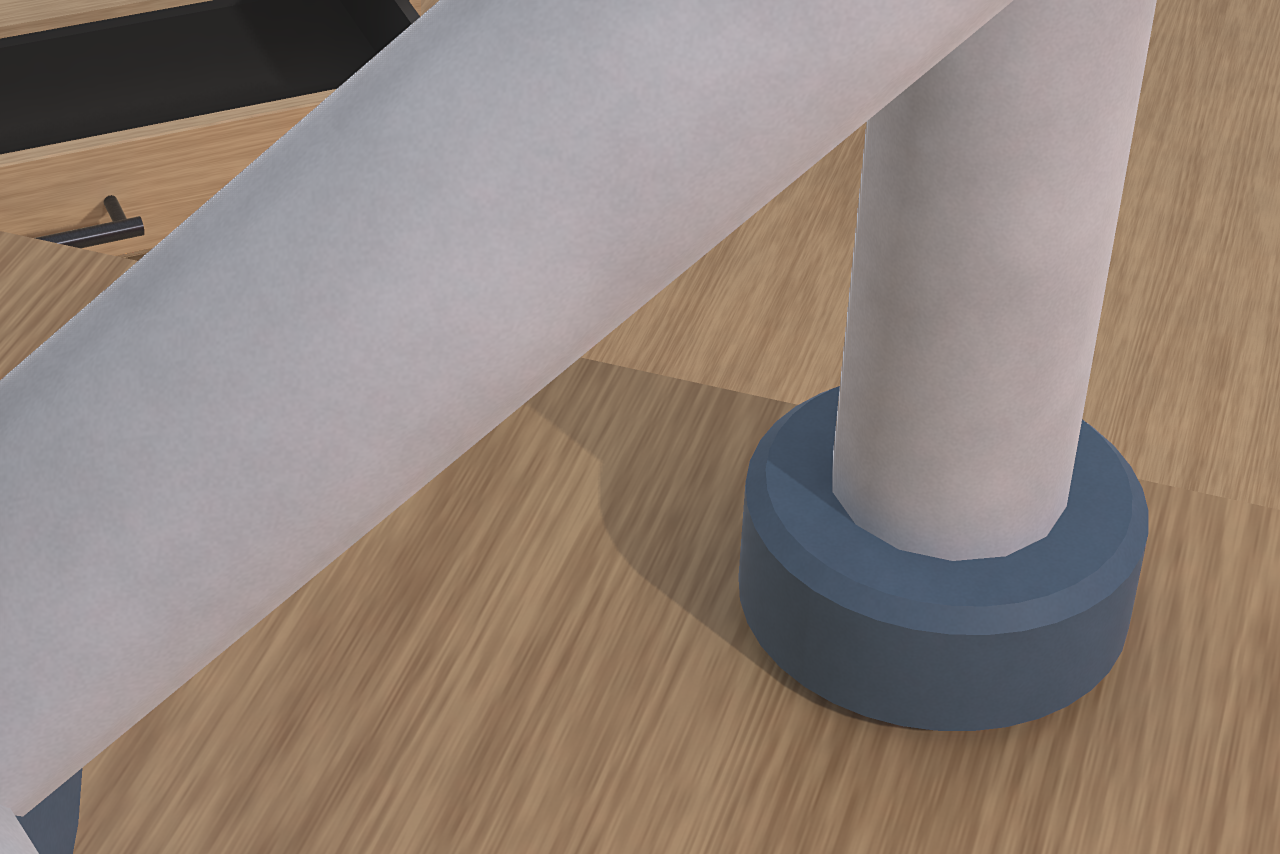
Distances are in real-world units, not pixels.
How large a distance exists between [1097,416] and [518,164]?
1.655m

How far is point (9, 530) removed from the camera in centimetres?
34.0

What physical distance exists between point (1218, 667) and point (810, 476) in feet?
0.319

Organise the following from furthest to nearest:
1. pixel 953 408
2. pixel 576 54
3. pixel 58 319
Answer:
1. pixel 58 319
2. pixel 953 408
3. pixel 576 54

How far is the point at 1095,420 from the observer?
1937 mm

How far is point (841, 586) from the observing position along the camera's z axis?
510 mm

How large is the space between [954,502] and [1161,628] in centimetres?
7.5

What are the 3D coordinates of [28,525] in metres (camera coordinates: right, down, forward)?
(-0.082, 0.013, 0.340)

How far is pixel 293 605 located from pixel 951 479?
5.79 inches

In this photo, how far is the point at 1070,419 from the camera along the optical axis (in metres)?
0.506

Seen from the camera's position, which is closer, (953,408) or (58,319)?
(953,408)

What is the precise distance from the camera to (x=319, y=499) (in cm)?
34.2

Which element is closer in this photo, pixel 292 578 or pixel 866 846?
pixel 292 578

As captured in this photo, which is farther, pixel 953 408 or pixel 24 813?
pixel 953 408

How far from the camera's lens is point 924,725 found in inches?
20.48

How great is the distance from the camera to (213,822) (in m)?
0.500

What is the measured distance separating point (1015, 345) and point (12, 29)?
112.4cm

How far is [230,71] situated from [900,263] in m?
1.196

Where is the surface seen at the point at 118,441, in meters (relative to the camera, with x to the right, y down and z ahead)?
(-0.069, 0.002, 0.337)

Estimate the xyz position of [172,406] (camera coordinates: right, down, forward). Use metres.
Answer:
(-0.062, -0.003, 0.335)

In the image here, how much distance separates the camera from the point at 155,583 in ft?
1.123

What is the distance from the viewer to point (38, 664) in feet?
1.131

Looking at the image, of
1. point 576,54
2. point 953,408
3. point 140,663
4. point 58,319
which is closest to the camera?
point 576,54
